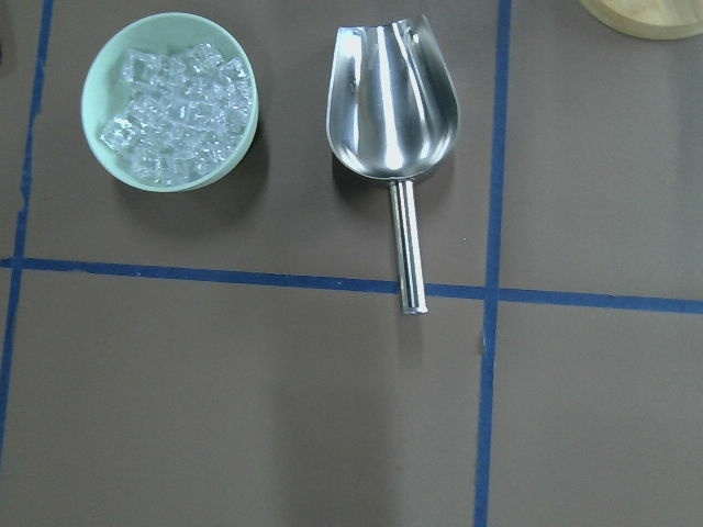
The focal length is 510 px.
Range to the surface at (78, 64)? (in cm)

44.7 centimeters, roughly.

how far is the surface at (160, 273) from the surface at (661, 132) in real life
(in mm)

roughly 409 millimeters

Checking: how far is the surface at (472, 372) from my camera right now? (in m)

Somewhere near 0.386 meters.

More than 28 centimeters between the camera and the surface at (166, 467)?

Yes

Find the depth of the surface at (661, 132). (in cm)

Roughly 38.3 centimeters.

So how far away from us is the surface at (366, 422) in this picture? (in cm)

It's 39.2 centimeters away.

